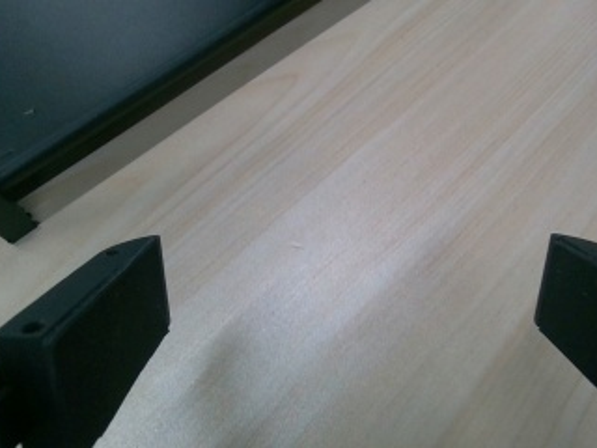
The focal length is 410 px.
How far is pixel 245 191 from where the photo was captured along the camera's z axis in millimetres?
163

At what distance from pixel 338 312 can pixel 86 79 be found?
5.63 inches

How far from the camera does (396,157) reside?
169mm

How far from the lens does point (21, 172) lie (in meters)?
0.15

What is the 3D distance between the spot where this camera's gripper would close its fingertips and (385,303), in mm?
35

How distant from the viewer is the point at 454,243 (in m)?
0.15

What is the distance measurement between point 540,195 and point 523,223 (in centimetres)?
1.6

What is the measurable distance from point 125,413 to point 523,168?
0.558 ft

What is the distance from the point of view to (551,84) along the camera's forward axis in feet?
0.62

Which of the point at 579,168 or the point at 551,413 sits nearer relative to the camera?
the point at 551,413

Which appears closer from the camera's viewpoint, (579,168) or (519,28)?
(579,168)

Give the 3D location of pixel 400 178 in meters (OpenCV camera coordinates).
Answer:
(0.041, -0.018, 0.163)

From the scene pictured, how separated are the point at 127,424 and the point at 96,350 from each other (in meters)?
0.07

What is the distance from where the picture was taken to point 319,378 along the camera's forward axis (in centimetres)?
12.5

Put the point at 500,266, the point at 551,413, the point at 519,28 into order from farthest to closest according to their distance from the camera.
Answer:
the point at 519,28, the point at 500,266, the point at 551,413

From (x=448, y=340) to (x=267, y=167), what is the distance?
9.5cm

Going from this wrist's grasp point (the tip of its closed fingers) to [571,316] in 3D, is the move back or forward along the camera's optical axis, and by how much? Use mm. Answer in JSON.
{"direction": "back", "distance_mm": 37}

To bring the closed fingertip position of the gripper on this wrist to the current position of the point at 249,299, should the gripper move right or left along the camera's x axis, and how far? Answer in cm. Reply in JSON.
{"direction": "left", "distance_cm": 3.0}

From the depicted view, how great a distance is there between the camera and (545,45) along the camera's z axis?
0.670 ft

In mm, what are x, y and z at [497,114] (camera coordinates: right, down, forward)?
(90, -49, 180)

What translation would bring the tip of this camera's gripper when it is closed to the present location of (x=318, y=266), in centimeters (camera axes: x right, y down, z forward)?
(-0.6, 0.7, 3.1)

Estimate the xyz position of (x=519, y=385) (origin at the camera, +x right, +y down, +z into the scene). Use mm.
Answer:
(68, 49, 121)

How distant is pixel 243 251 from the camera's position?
0.488 feet

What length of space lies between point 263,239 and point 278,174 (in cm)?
3.1

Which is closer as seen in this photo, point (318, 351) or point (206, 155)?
point (318, 351)

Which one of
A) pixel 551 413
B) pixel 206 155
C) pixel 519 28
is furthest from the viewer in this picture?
pixel 519 28

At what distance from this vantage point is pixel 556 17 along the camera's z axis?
0.22m
